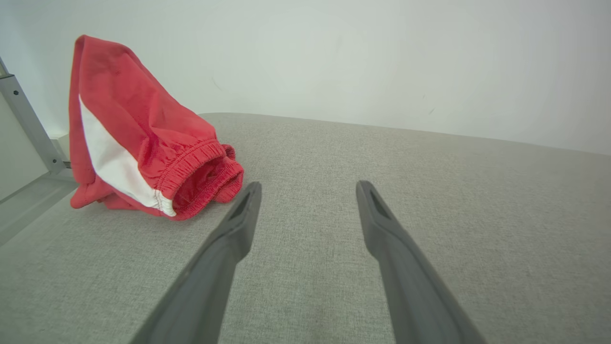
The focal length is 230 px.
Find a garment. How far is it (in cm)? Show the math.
Location: (153, 165)
Edge pixels: (69, 120), (217, 138)
Span in the image = √((217 − 69)² + (138 − 120)²) = 149 px
Real span ≈ 13.8 cm
Depth = focal length × real span / span in the image = 230 × 13.8 / 149 = 21.3 cm
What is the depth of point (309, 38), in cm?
54.6
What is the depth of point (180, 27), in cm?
55.9
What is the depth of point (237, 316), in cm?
16.8
